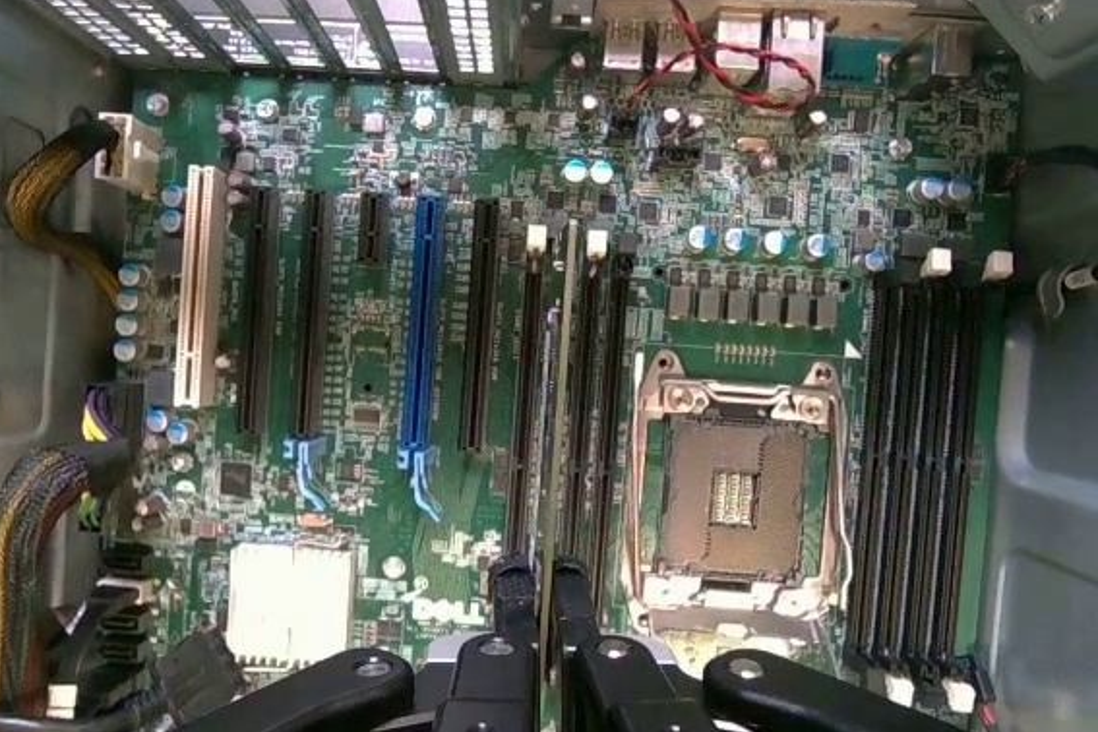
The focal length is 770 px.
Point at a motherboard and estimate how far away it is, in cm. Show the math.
Pixel: (669, 335)
Endpoints: (118, 356), (999, 361)
Apparent span = sqrt((999 - 118)**2 + (361 - 356)**2) = 881 px
Actual span ~ 31.6 cm
Depth = focal length * actual span / apparent span = 770 * 31.6 / 881 = 27.6 cm
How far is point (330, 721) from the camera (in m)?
0.092
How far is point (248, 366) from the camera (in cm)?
27.3
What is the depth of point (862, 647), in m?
0.268
